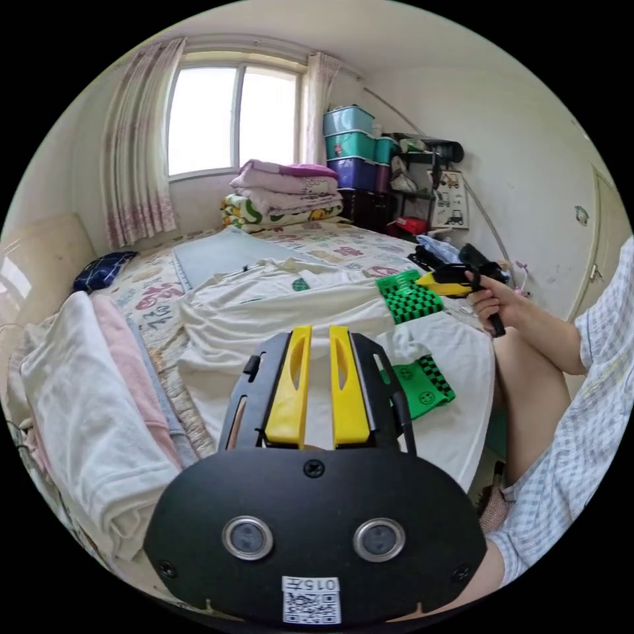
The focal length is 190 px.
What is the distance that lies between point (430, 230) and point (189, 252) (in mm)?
2488

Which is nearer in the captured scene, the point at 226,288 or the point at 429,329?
the point at 429,329

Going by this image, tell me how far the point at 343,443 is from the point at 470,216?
282.3cm

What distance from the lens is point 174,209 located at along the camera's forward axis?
129.2 cm

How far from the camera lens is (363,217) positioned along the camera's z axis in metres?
1.982

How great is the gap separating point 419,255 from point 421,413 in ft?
2.398

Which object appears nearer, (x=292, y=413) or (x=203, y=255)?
(x=292, y=413)

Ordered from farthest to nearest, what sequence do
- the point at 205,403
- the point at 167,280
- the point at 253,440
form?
the point at 167,280
the point at 205,403
the point at 253,440

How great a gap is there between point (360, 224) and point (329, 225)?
27.05 inches

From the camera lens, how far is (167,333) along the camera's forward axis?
0.432m

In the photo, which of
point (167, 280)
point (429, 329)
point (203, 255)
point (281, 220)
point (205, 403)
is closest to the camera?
point (205, 403)

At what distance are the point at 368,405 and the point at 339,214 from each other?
7.211ft

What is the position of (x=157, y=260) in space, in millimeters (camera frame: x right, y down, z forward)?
(-1104, -428, 944)

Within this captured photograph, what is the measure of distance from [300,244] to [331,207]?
33.14 inches

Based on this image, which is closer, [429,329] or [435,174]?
[429,329]

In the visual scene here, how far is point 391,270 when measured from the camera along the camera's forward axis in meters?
0.798

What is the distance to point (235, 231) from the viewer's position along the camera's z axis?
1337 mm

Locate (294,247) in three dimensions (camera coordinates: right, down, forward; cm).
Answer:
(-12.9, -41.8, 98.6)

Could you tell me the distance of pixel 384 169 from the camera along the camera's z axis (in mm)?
1728

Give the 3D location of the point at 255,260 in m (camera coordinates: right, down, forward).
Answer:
(-0.288, -0.289, 0.806)

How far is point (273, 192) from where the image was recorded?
1223 mm

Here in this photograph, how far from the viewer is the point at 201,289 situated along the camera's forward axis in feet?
1.810

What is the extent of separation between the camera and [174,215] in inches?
52.25
